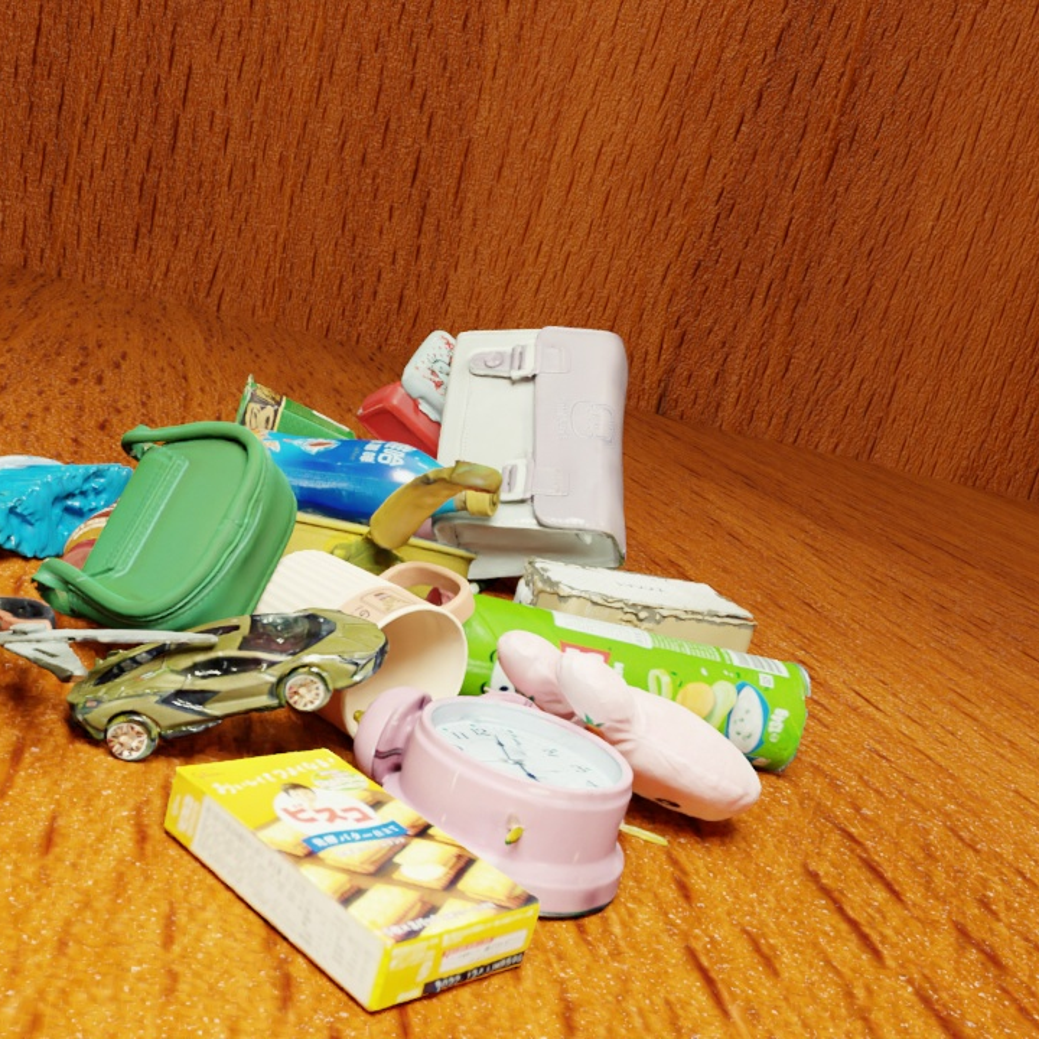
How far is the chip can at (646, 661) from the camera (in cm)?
80.5
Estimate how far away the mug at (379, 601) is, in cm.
73.8
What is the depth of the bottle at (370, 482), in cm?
99.6
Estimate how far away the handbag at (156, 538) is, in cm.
73.3
